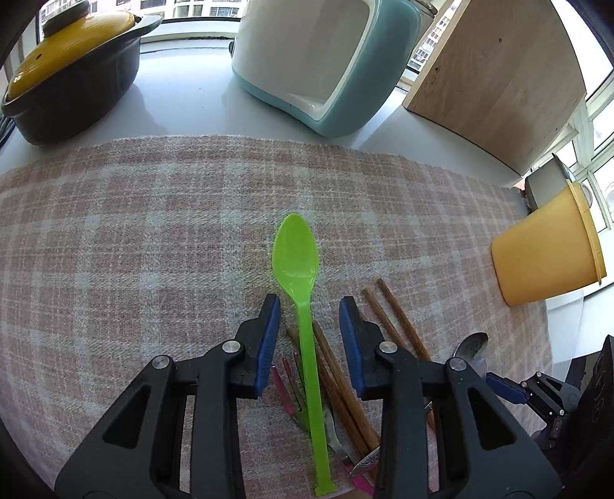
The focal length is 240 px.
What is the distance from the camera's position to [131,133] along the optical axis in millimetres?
135

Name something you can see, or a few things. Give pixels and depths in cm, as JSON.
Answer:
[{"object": "fork", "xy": [296, 388], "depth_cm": 10.9}, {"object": "green spoon", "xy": [296, 253], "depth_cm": 10.8}]

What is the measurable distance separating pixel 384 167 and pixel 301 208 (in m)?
0.099

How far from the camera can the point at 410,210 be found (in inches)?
7.51

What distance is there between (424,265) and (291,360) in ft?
0.410

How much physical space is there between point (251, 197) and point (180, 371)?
0.360ft

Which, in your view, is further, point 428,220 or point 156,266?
point 428,220

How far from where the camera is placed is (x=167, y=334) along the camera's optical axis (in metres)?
0.099

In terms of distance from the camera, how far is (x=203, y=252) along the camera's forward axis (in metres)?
0.122

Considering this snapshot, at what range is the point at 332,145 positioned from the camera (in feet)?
0.623

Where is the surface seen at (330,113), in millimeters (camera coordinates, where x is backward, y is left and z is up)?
(-141, -15, 86)

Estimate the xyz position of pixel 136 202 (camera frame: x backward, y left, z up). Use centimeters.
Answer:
(-11.7, 10.6, 2.5)

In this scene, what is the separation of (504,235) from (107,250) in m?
0.363

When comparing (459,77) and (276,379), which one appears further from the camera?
(459,77)

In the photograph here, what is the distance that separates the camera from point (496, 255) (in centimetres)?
21.2

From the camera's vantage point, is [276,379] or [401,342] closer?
[276,379]

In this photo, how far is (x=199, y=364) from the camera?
6.6 cm

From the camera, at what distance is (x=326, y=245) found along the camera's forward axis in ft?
0.489
